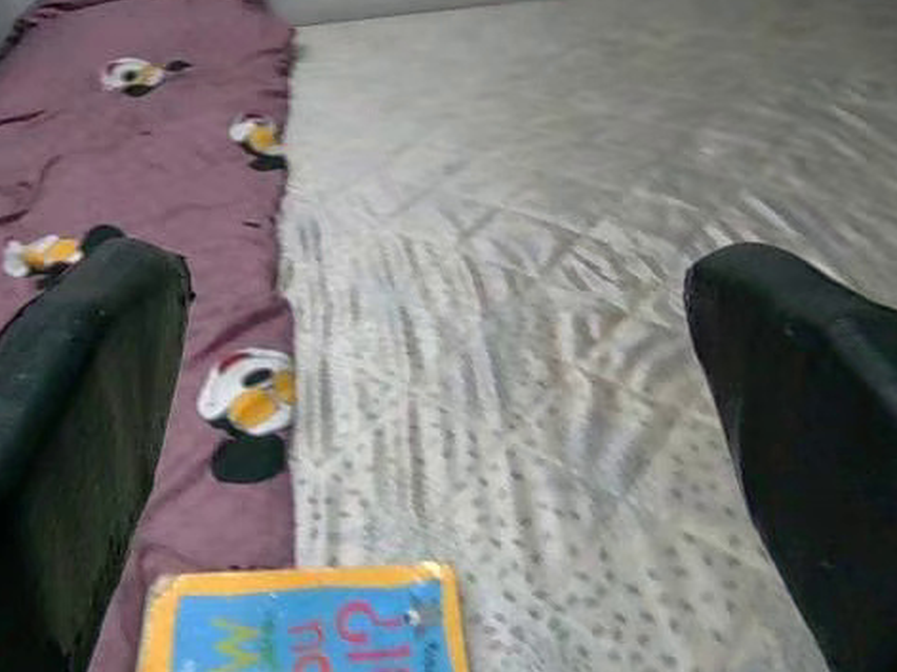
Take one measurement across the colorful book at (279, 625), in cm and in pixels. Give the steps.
Actual size ≈ 17.9 cm
Opposite edges: (143, 625), (461, 625)
Apparent size = 461 - 143 = 318 px
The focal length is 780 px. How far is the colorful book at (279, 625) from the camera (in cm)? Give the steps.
Depth = focal length × actual size / apparent size = 780 × 17.9 / 318 = 43.9 cm
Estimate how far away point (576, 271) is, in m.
0.722
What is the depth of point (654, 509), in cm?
50.3
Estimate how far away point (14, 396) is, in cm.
6.4
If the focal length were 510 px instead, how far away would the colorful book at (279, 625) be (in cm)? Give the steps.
Depth = focal length × actual size / apparent size = 510 × 17.9 / 318 = 28.7 cm
